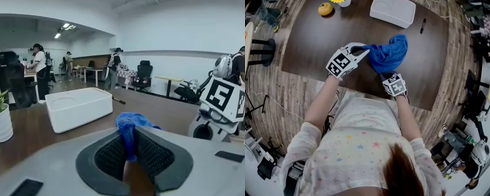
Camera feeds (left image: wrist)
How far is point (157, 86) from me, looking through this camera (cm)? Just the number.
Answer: 265.5
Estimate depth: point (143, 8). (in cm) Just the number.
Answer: 210.2
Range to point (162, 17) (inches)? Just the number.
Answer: 74.6
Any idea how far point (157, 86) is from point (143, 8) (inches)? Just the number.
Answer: 102.1
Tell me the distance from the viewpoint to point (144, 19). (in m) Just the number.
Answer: 2.234
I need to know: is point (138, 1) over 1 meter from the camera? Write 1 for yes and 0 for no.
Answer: 1
